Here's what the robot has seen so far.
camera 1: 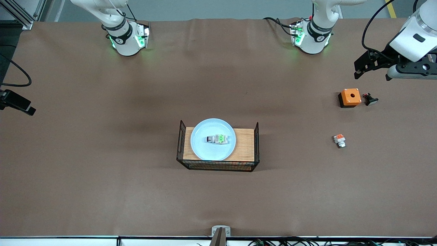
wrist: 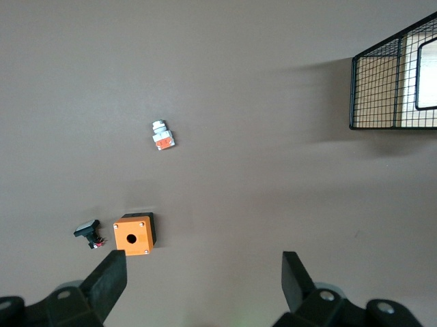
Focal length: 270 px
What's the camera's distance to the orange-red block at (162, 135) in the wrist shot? 57.6 centimetres, roughly.
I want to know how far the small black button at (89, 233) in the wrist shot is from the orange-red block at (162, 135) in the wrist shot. Approximately 28.8 centimetres.
